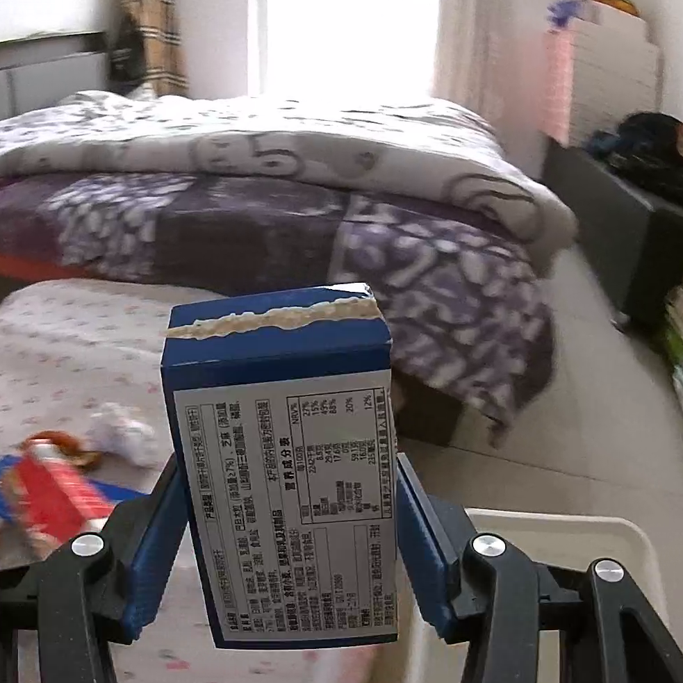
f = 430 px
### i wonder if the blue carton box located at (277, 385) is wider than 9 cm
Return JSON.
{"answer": false}

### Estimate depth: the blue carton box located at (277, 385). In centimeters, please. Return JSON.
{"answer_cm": 10.0}

